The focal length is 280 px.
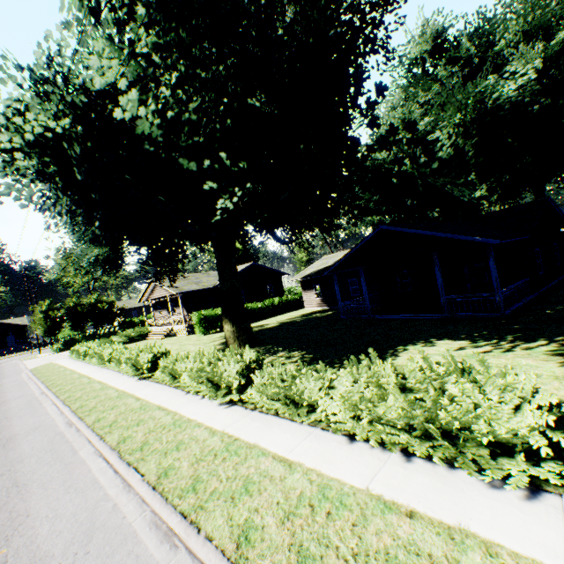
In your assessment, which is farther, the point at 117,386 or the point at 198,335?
the point at 198,335

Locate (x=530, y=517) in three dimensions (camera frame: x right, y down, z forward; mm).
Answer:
(3071, 2908, 3479)

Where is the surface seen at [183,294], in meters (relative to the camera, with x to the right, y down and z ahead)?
(-13.39, 1.74, 38.44)

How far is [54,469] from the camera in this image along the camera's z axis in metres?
7.04

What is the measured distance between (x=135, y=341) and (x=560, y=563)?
35691 millimetres

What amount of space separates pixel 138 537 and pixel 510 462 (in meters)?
5.82

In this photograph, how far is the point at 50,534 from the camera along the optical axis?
485 centimetres

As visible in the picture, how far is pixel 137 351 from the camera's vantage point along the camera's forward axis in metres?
15.4

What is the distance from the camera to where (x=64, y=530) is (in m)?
4.88

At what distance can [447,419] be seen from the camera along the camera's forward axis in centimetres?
471

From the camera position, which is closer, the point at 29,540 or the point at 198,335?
the point at 29,540

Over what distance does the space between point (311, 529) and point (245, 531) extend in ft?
3.15

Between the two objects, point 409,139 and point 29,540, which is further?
point 409,139

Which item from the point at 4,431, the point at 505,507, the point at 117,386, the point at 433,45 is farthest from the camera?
the point at 433,45

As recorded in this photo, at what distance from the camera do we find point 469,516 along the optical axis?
364 cm

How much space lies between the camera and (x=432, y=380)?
5379mm

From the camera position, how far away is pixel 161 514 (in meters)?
4.76

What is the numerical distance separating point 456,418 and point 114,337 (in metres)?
34.4

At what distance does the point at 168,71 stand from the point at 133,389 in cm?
1242

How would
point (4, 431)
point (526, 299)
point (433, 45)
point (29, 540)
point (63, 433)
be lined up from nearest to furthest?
point (29, 540) < point (63, 433) < point (4, 431) < point (526, 299) < point (433, 45)

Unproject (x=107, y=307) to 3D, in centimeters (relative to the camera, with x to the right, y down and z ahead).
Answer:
(-2568, 382, 4141)

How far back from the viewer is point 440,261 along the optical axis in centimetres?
1983

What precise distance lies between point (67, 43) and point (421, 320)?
21260 millimetres
